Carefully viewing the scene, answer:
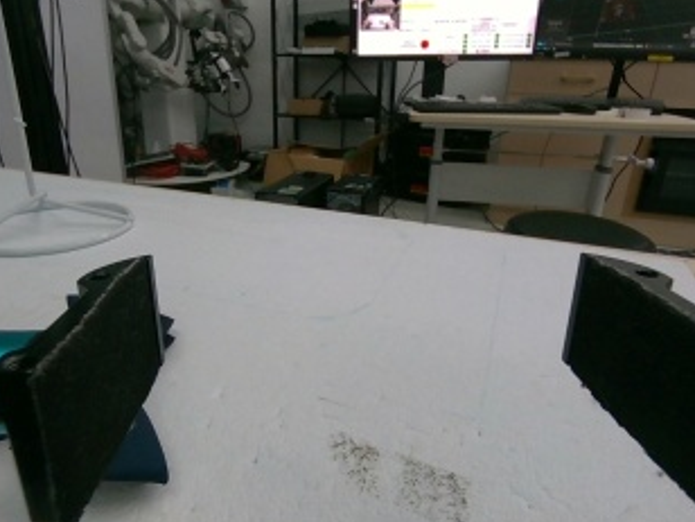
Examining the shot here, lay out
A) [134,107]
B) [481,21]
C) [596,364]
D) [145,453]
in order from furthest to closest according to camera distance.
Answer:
[134,107]
[481,21]
[145,453]
[596,364]

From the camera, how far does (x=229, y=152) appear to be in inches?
133.13

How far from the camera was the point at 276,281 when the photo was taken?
1.066 ft

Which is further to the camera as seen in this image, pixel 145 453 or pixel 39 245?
pixel 39 245

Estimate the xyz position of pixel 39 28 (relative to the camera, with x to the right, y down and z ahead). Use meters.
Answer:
(-0.810, -0.612, 1.223)

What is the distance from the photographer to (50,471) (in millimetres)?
59

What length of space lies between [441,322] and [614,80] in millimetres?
1888

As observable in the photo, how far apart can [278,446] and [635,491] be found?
125mm

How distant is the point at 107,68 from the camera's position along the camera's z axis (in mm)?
2035

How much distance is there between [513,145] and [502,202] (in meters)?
0.872

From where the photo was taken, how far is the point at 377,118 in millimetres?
3110

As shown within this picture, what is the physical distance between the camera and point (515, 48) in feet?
5.626

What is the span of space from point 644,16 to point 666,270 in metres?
1.628

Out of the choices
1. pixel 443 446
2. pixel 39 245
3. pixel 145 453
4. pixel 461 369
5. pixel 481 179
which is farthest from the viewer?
pixel 481 179

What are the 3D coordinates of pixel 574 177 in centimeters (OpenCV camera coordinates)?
(81.1, -30.0, 182.5)

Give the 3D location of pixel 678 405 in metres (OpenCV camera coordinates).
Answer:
(0.048, 0.021, 0.076)

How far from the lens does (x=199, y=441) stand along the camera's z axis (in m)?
0.183

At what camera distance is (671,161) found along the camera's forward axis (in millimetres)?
2291

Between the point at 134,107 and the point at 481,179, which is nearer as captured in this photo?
the point at 481,179

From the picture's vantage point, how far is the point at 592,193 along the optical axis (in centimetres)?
182.5

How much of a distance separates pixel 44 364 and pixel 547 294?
311mm

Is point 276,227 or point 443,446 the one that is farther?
point 276,227

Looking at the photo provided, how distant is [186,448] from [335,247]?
0.758ft
